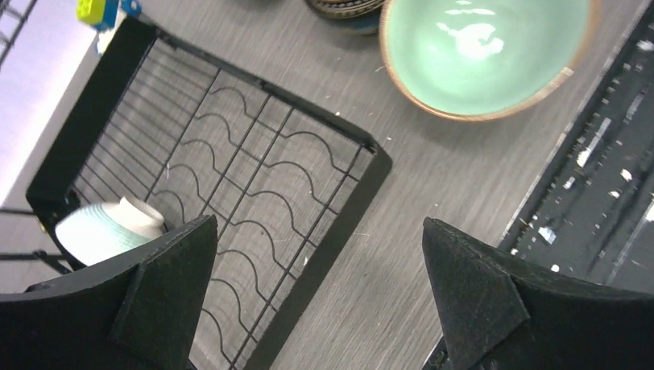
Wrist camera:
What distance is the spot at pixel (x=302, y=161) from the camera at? 14 inches
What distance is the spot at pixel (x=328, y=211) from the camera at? 13 inches
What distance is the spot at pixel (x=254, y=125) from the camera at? 16 inches
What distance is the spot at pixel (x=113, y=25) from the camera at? 21 inches
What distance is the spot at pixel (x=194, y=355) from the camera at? 15 inches
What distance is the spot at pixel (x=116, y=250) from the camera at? 13 inches
